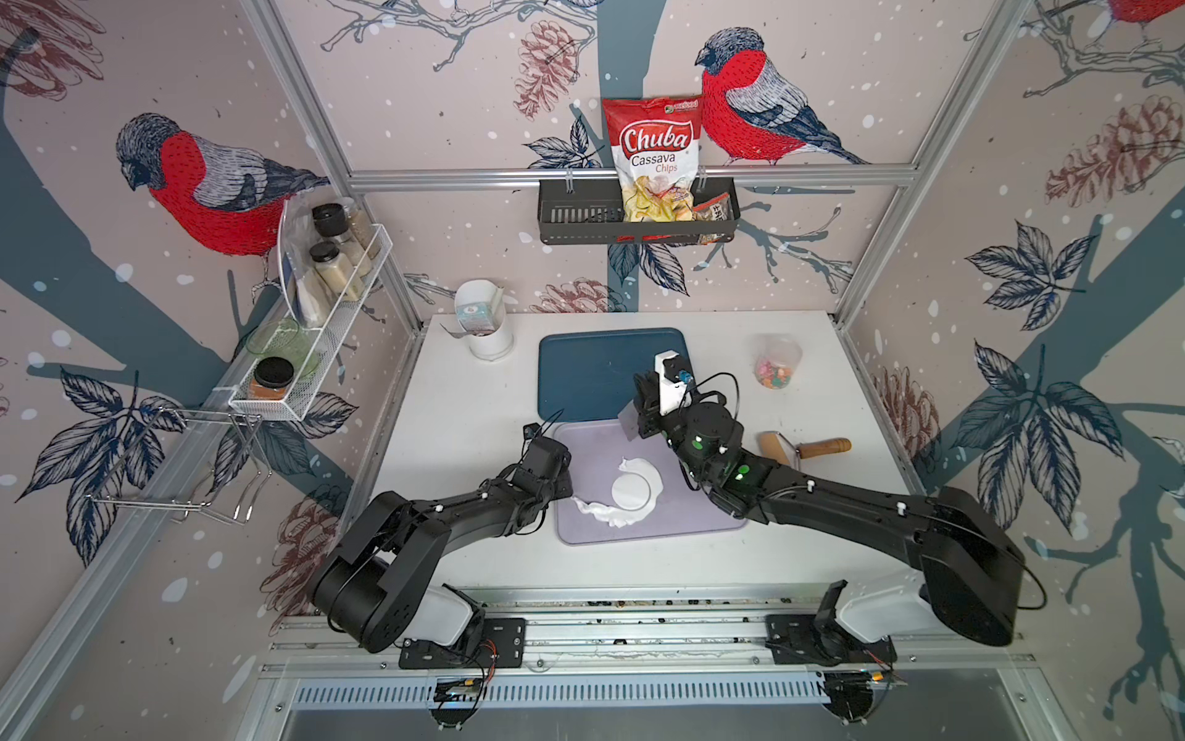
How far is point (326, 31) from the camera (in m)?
0.762
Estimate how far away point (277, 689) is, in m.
0.712
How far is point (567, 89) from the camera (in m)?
0.852
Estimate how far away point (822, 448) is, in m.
0.954
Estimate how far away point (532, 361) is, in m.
1.134
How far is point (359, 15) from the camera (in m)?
0.749
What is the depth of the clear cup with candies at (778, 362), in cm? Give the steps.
Opposite edges: (778, 336), (778, 389)
Actual span ≈ 12.9 cm
Span in pixels = 389 - 336 = 53 px
Focal length ≈ 450 px
Distance = focal length * actual span / span in pixels = 450 * 12.9 / 53 = 109.5 cm
